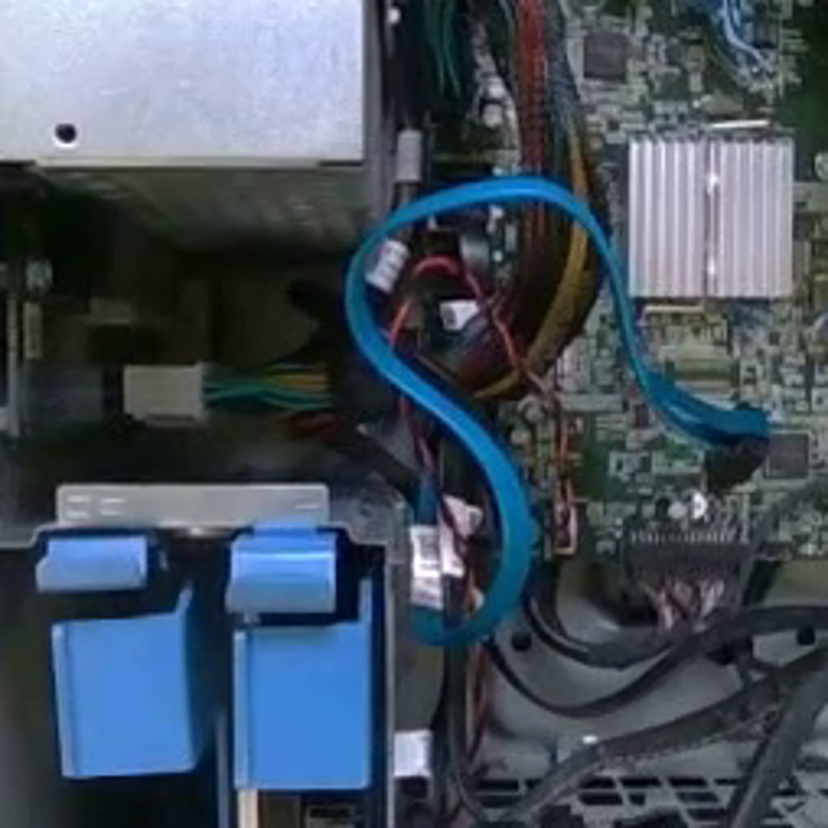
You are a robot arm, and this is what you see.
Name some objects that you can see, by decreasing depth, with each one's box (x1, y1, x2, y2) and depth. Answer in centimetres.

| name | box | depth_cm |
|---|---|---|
| black cable | [525, 564, 678, 672] | 34.8 |
| silver heatsink | [626, 134, 795, 300] | 34.2 |
| black cable | [310, 417, 421, 502] | 30.6 |

